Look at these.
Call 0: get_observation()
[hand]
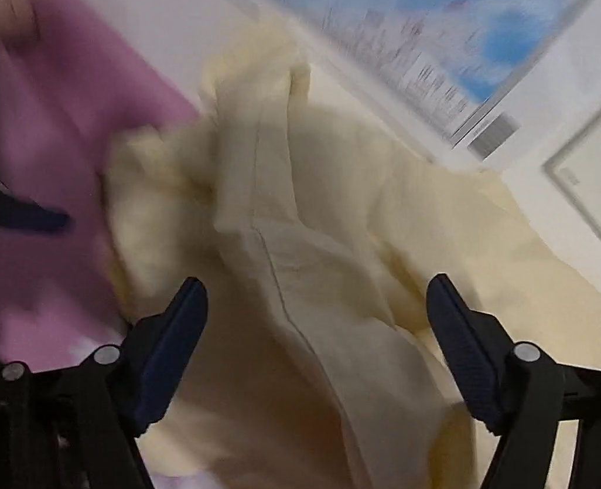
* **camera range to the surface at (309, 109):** 0.222 m
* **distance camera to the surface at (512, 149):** 0.185 m
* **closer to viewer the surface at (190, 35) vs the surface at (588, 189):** the surface at (588, 189)
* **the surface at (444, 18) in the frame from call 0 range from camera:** 0.160 m
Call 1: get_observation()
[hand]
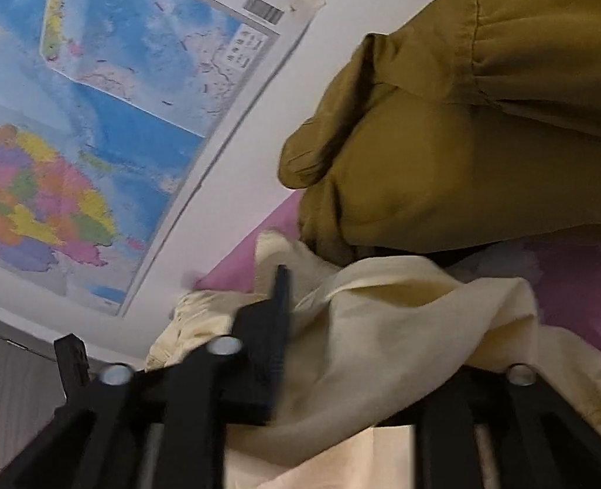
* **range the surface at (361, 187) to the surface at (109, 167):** 0.313 m
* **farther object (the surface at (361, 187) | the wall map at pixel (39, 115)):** the wall map at pixel (39, 115)
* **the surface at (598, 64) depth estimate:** 0.078 m
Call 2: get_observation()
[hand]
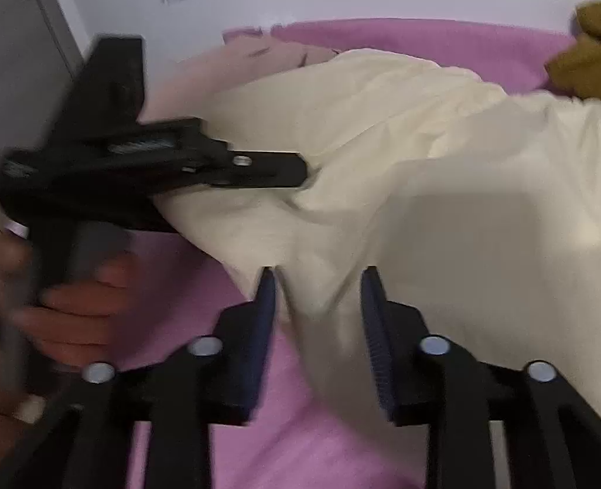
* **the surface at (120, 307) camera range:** 0.179 m
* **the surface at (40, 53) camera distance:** 1.043 m
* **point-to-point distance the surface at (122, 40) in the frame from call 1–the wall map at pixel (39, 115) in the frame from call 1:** 0.157 m
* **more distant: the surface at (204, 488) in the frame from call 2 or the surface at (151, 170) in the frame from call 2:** the surface at (151, 170) in the frame from call 2
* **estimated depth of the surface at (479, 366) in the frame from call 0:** 0.077 m
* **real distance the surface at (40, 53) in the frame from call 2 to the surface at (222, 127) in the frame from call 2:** 1.435 m
